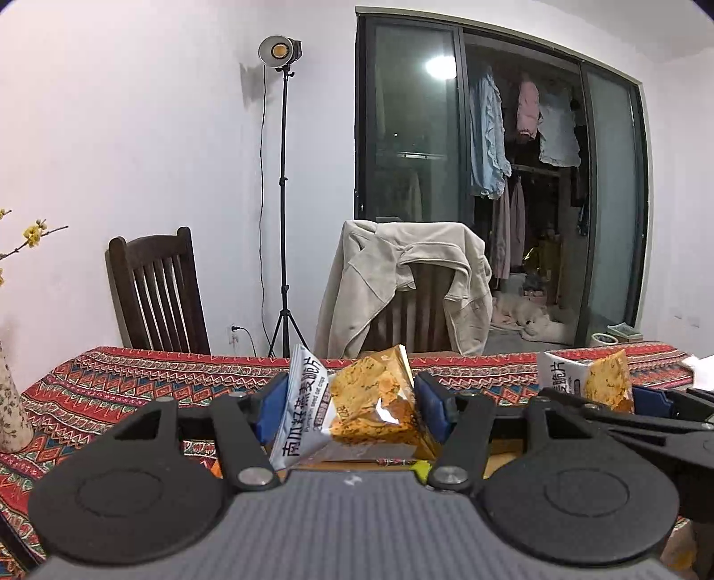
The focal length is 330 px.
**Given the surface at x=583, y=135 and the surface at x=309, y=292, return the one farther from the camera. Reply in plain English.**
That's the surface at x=583, y=135.

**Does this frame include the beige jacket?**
yes

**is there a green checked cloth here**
no

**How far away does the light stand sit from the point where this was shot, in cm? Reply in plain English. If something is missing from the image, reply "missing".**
I'd estimate 160.0 cm.

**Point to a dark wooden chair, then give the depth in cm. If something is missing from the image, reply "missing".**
x=156, y=290, 82.3 cm

